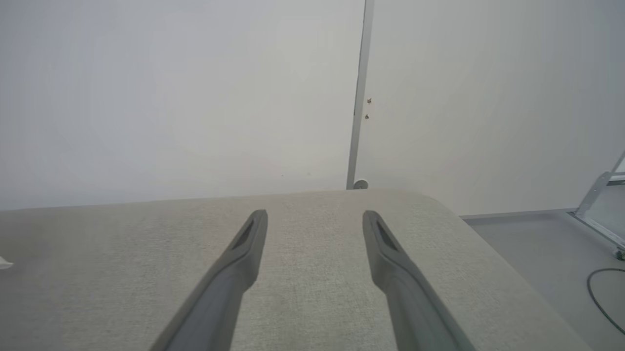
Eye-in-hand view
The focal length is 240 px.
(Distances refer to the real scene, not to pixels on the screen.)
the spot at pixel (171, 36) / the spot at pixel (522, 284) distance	62.3 centimetres
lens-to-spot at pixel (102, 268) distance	25.5 centimetres
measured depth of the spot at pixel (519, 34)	56.2 centimetres
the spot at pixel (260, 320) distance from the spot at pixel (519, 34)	79.8 centimetres
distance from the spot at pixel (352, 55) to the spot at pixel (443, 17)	23.7 centimetres
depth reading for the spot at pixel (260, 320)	21.5 centimetres
